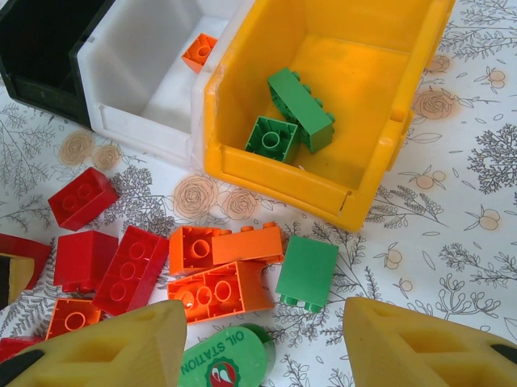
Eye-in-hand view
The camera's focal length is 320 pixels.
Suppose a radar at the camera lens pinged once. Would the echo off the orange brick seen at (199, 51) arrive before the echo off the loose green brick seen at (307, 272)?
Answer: No
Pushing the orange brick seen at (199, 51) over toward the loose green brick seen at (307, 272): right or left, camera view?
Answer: Right
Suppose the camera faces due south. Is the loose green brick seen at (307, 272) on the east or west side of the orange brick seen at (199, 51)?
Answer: West
